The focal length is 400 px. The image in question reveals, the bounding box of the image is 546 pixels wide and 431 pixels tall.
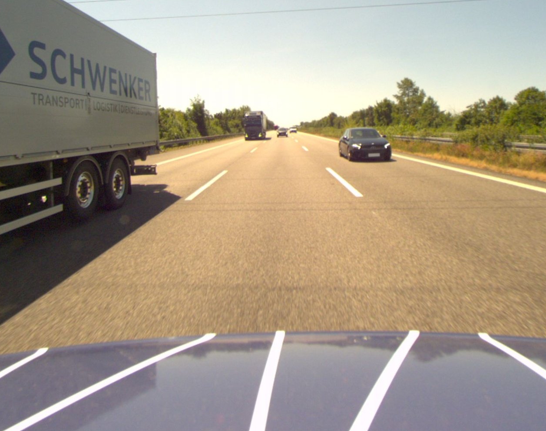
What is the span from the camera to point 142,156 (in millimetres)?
10588

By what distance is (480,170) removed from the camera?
1302cm

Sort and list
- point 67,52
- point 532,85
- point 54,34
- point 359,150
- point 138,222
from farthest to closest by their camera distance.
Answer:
point 532,85
point 359,150
point 138,222
point 67,52
point 54,34

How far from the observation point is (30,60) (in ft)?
16.1

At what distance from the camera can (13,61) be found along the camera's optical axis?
4596mm

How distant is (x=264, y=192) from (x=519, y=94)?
53.9m

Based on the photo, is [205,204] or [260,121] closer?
[205,204]

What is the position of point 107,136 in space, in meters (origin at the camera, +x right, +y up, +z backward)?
(-3.08, 1.45, -7.23)

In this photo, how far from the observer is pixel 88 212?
22.9 feet

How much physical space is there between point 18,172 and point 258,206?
4.56 meters

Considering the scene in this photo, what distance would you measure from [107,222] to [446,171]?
34.7 ft

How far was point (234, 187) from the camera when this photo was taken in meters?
11.3

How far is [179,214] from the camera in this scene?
7.98 m

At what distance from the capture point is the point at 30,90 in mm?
4930

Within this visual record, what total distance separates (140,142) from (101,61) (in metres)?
2.42

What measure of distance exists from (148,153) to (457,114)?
65438 mm

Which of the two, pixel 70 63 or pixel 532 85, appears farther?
pixel 532 85

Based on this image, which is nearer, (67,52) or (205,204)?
(67,52)

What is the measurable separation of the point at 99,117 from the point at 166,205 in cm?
272

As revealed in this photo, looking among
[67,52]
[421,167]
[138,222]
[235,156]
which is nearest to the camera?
[67,52]

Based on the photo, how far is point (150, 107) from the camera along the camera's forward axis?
9.51 metres

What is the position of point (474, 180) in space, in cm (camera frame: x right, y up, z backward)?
(560, 98, -1092)

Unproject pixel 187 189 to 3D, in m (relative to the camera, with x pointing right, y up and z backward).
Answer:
(-2.42, 0.78, -11.27)
